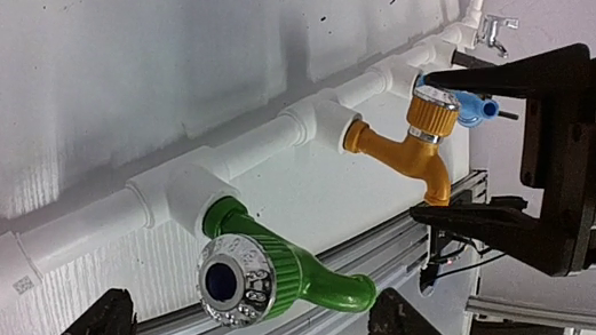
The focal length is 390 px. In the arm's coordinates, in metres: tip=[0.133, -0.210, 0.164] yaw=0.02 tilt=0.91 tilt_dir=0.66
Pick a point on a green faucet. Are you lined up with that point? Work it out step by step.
Green faucet: pixel (254, 271)
Going straight down, the gripper lands at: (73, 213)
Error right in the image ≈ 0.027 m
Error up in the image ≈ -0.005 m
Image right, in the arm's axes = (cos(yaw), sin(yaw)) = (cos(0.02), sin(0.02)) = (1.000, 0.020)
Image up, in the arm's axes = (-sin(yaw), cos(yaw)) = (-0.020, 1.000)
Move = error right × image right + error up × image up = 0.027 × (1.000, 0.020) + (-0.005) × (-0.020, 1.000) = (0.027, -0.004) m
New position = tip + move = (0.133, -0.210) + (0.027, -0.004) = (0.160, -0.214) m
Length of the move = √(0.027² + (-0.004)²) = 0.027 m
Lined up (within 0.02 m)? 0.027 ≥ 0.02, so no
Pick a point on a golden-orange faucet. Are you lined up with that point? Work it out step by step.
Golden-orange faucet: pixel (414, 157)
Going straight down, the gripper lands at: (73, 213)
Error right in the image ≈ 0.210 m
Error up in the image ≈ 0.026 m
Image right, in the arm's axes = (cos(yaw), sin(yaw)) = (cos(0.02), sin(0.02)) = (1.000, 0.020)
Image up, in the arm's axes = (-sin(yaw), cos(yaw)) = (-0.020, 1.000)
Move = error right × image right + error up × image up = 0.210 × (1.000, 0.020) + 0.026 × (-0.020, 1.000) = (0.209, 0.030) m
New position = tip + move = (0.133, -0.210) + (0.209, 0.030) = (0.342, -0.180) m
Length of the move = √(0.209² + 0.030²) = 0.211 m
Lined up (within 0.02 m)? 0.211 ≥ 0.02, so no
